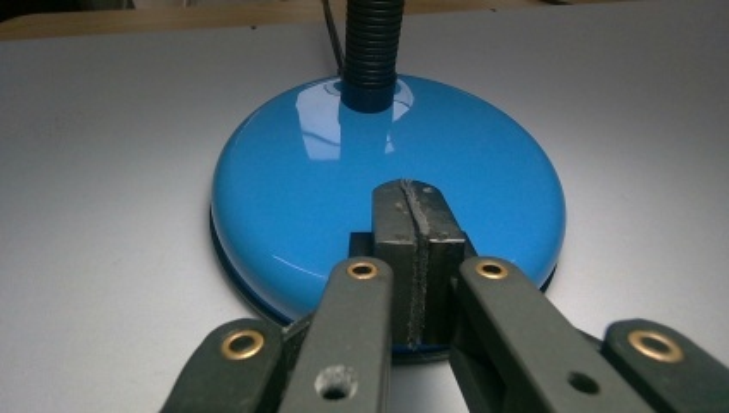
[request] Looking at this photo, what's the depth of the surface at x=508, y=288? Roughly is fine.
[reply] Estimated at 0.06 metres.
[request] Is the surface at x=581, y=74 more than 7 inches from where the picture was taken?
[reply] yes
